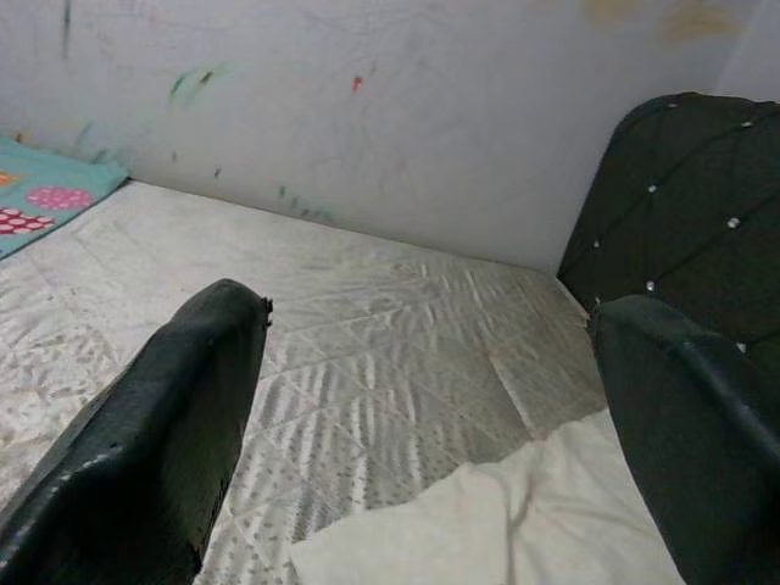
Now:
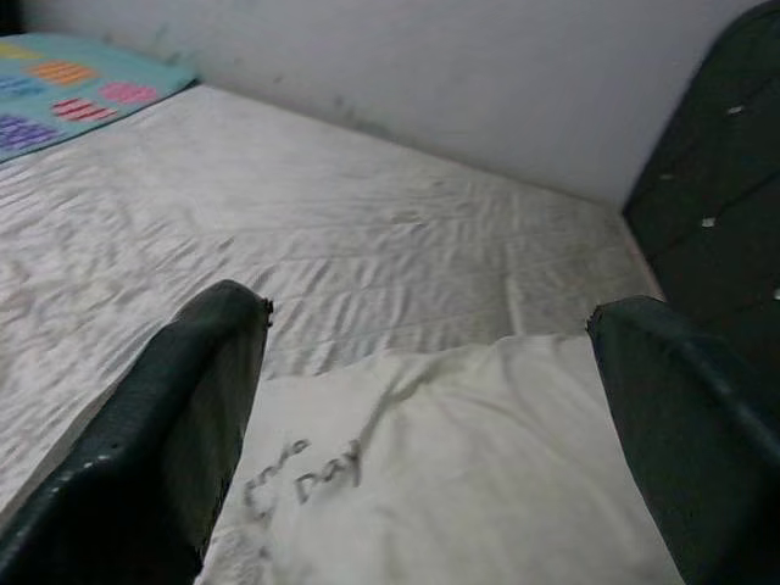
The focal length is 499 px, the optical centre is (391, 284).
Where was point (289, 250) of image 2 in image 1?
[287, 358]
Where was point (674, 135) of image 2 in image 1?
[597, 208]
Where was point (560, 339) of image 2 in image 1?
[599, 424]
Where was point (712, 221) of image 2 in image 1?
[652, 284]
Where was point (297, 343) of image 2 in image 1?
[333, 463]
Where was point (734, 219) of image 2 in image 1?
[677, 284]
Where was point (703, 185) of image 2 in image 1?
[639, 253]
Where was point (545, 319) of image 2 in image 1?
[540, 394]
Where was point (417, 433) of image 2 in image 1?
[552, 561]
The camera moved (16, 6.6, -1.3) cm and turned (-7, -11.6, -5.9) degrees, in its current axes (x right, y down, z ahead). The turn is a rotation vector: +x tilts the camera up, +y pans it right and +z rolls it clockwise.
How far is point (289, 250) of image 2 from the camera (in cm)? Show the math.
In image 1: (287, 358)
Lens distortion: small
Corrected for the turn = (287, 358) rotated by (7, 11.6, 5.9) degrees = (386, 290)
Disparity in x = 386 − 289 = 97 px
Pixels from centre = 386 − 391 = -5 px
Depth = (focal length × move right − pixels from centre × move ahead) / disparity = (499 × 16 − (-5) × (-1.3)) / 97 = (7984 − 6.5) / 97 = 7977.5 / 97 = 82.2 cm
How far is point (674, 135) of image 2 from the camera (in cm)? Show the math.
In image 1: (597, 208)
Lens distortion: small
Corrected for the turn = (597, 208) rotated by (7, 11.6, 5.9) degrees = (747, 162)
Disparity in x = 747 − 674 = 73 px
Pixels from centre = 747 − 391 = 356 px
Depth = (focal length × move right − pixels from centre × move ahead) / disparity = (499 × 16 − 356 × (-1.3)) / 73 = (7984 − (-462.8)) / 73 = 8446.8 / 73 = 115.7 cm
